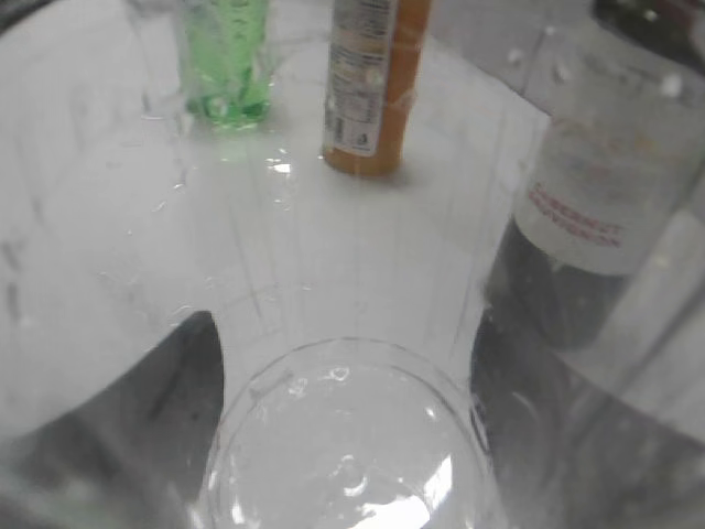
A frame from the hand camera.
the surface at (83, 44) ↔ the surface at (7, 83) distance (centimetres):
7.6
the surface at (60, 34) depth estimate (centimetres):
42.7
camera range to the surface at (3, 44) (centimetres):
40.4
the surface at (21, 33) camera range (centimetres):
42.3
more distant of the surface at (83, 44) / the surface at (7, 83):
surface at (83, 44)
